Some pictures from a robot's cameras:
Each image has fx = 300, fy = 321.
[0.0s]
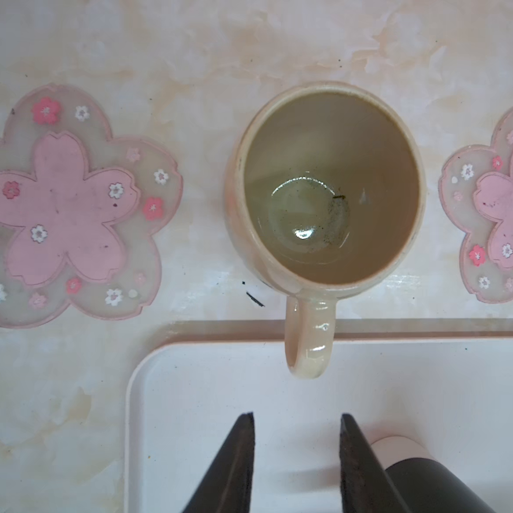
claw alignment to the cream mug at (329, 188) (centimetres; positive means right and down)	3, -3
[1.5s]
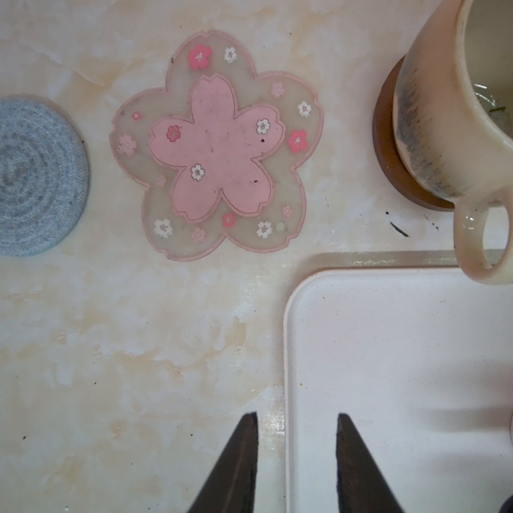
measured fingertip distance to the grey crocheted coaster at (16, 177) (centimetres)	26
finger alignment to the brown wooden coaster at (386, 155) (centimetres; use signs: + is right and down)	6, -6
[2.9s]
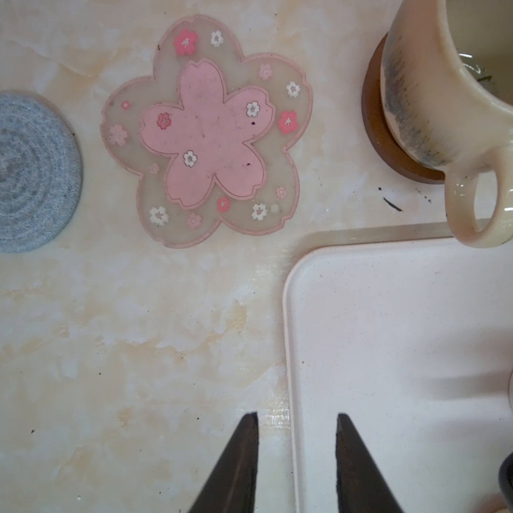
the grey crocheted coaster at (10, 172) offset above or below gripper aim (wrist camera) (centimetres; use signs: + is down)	-4
